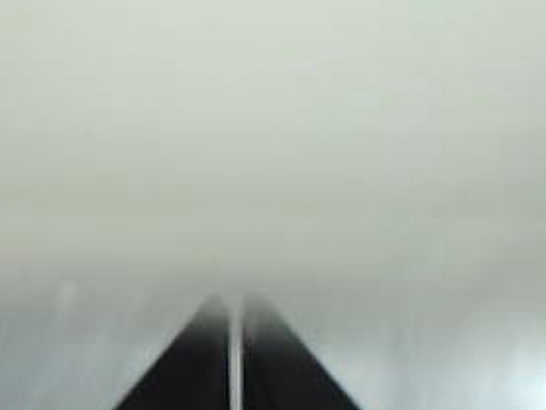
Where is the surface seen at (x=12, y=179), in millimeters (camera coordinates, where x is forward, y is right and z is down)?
(246, -72, -7)

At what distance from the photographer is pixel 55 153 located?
247 mm

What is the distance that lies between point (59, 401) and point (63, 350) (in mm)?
17

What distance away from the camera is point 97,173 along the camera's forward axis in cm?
25.2

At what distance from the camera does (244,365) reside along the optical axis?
4.20 inches

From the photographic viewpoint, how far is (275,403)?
91 millimetres

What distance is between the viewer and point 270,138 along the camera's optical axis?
25.7 cm

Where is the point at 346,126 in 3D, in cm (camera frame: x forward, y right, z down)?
(26.0, 2.1, -2.3)

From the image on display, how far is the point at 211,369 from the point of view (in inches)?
3.91

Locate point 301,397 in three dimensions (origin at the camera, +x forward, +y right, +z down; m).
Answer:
(0.092, 0.003, 0.019)

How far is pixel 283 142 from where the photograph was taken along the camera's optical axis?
0.258 metres

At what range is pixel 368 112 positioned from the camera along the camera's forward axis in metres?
0.260

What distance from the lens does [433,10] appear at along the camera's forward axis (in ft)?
0.843
